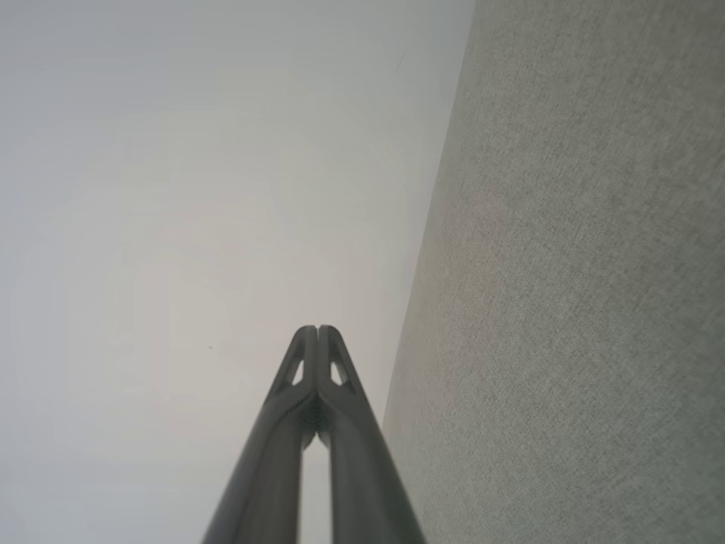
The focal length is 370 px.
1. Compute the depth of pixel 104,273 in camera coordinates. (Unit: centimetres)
51.4 centimetres
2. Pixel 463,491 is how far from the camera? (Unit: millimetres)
295 millimetres
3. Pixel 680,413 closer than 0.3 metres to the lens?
yes
